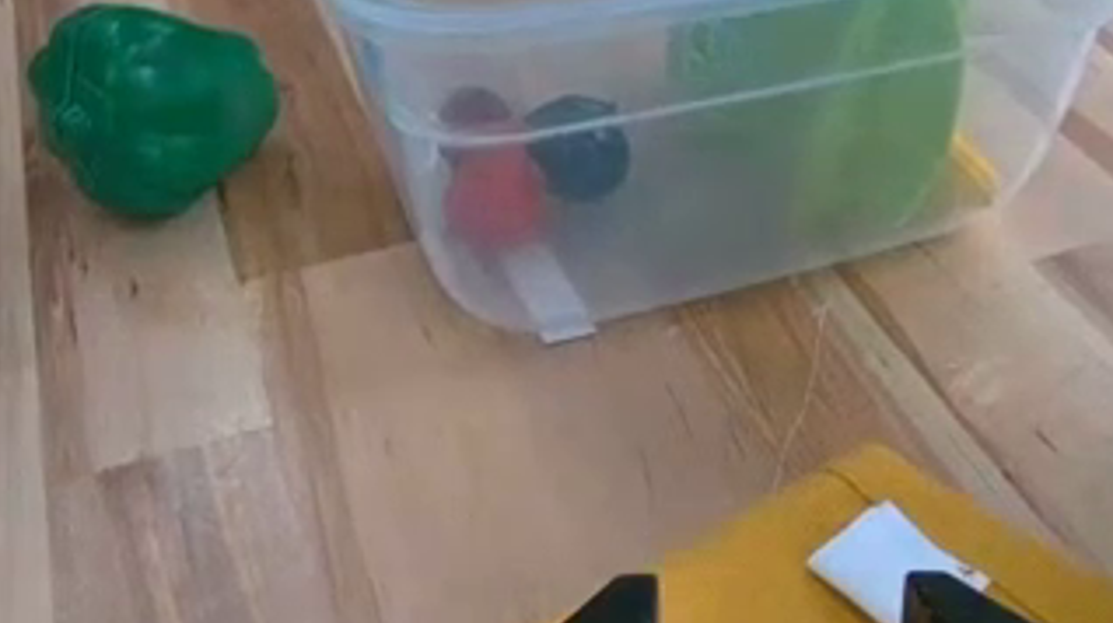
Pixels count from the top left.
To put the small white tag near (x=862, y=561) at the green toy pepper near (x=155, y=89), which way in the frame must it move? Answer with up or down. up
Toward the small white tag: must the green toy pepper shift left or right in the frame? right
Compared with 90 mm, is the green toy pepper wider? No.
